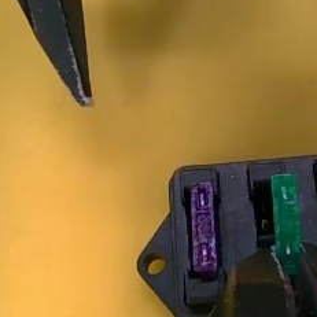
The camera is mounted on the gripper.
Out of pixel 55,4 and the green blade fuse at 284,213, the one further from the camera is pixel 55,4.
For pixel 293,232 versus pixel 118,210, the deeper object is pixel 118,210.
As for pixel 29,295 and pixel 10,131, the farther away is pixel 10,131.
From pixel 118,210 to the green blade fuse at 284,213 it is 5.7 cm.
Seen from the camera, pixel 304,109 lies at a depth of 15.4 cm.
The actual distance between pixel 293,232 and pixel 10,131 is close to 9.5 cm.
